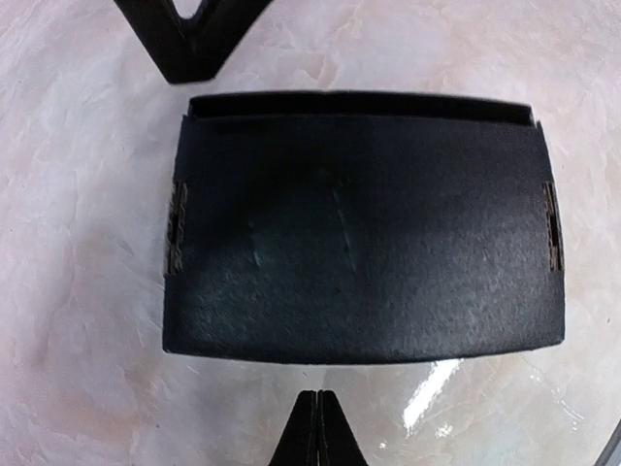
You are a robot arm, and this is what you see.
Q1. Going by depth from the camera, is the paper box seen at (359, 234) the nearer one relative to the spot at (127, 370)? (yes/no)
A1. yes

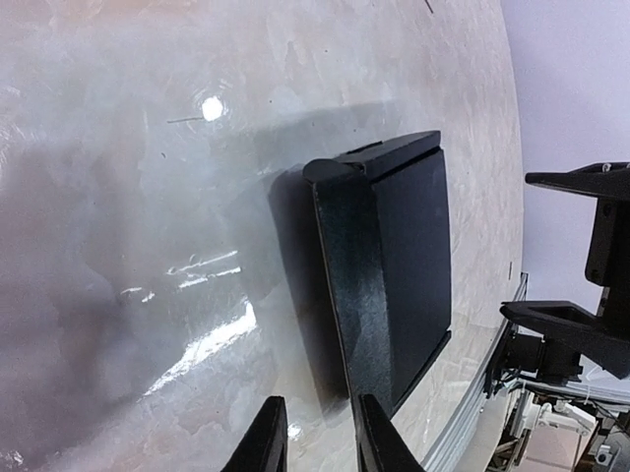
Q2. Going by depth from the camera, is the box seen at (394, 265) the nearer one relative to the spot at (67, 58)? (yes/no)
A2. no

